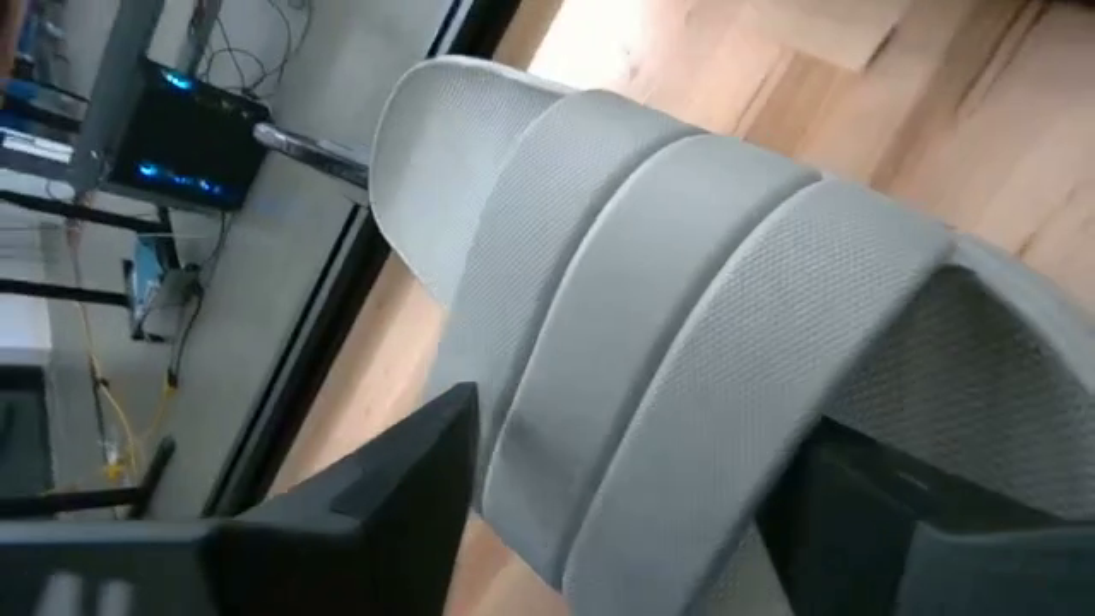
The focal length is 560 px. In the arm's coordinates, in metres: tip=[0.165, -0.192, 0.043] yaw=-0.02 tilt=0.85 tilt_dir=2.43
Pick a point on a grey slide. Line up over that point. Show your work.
Grey slide: at (702, 298)
Spot straight below the gripper: (612, 402)
Offset right in the picture ~ 0.025 m
Offset up in the picture ~ 0.016 m
Picture right, in the arm's axes = (cos(yaw), sin(yaw)) = (cos(-0.02), sin(-0.02)) = (1.000, -0.020)
Picture up, in the arm's axes = (-sin(yaw), cos(yaw)) = (0.020, 1.000)
Move = offset right * picture right + offset up * picture up = 0.025 * (1.000, -0.020) + 0.016 * (0.020, 1.000) = (0.025, 0.015) m
New position = tip + move = (0.165, -0.192) + (0.025, 0.015) = (0.190, -0.177) m
Distance to move = sqrt(0.025**2 + 0.015**2) = 0.029 m
Lined up already (within 0.02 m)? 0.029 >= 0.02, so no
